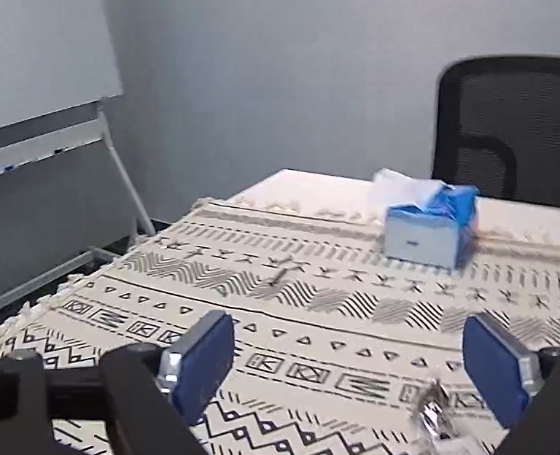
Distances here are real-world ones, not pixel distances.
> Between pixel (85,341) and pixel (99,85), what's the distance?
about 1.66 m
> I'm checking: pixel (97,157) further than 1 m from the camera? Yes or no?
yes
> Pixel (88,195) from pixel (97,157), distance?
about 0.16 m
> Checking: how far is pixel (294,401) from my camera right now?
about 0.47 m
> When you look at this picture and think about how far things are from the camera, which would you say is nearer, pixel (85,341) or pixel (88,195)?
pixel (85,341)
> Which sits closer to the camera, pixel (173,121) or pixel (315,403), in this frame?
pixel (315,403)
